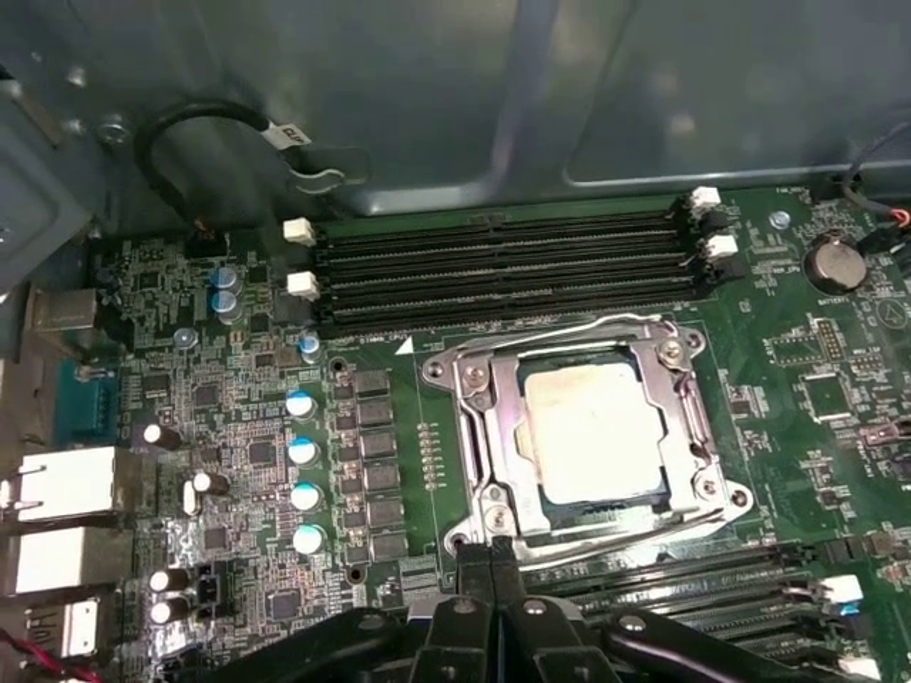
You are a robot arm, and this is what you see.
From this view, does the cpu appear wider than 10 cm?
nope
How must the cover seen at (483, 411) translate in the camera frame (left/right, up/down, forward/back) to arrive where the cpu seen at (590, 427) is? Use cm. Count right and down and forward as positive.
[3.4, 0.5, -0.3]
